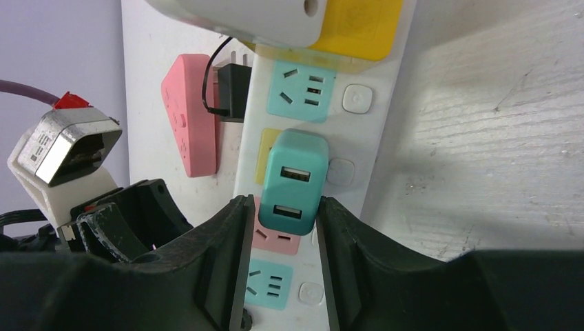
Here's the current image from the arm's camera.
Jaw opening for the teal charger block at column 297, row 169?
0.026 meters.
How far does the teal charger block at column 297, row 169 extend at its longest?
0.049 meters.
what depth is the teal charger block at column 297, row 169 at
0.131 meters.
